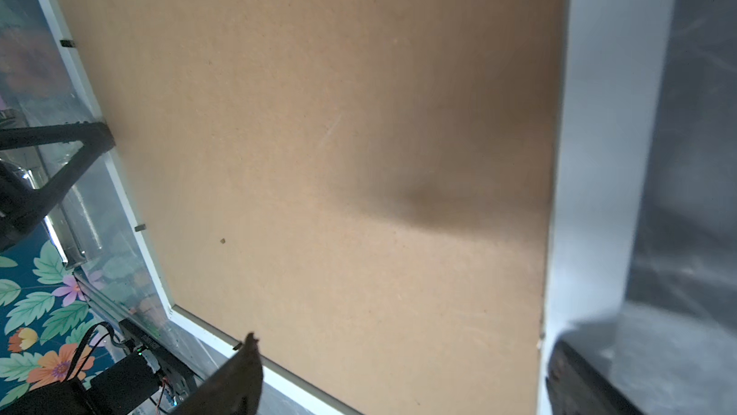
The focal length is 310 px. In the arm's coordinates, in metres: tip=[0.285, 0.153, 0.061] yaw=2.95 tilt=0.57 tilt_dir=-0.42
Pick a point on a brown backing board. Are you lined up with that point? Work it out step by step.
Brown backing board: pixel (321, 66)
Going straight down, the gripper lands at: (442, 296)
Gap right in the image ≈ -0.046 m
Gap up in the image ≈ 0.080 m
Image right, in the arm's axes = (cos(yaw), sin(yaw)) = (cos(2.95), sin(2.95)) = (-0.982, 0.190)
Image up, in the arm's axes = (-sin(yaw), cos(yaw)) = (-0.190, -0.982)
Move = gap right × image right + gap up × image up = -0.046 × (-0.982, 0.190) + 0.080 × (-0.190, -0.982) = (0.030, -0.087) m
New position = tip + move = (0.285, 0.153) + (0.030, -0.087) = (0.315, 0.066) m
Length of the move = √(0.030² + (-0.087)²) = 0.092 m
Lined up (within 0.02 m)? 0.092 ≥ 0.02, so no
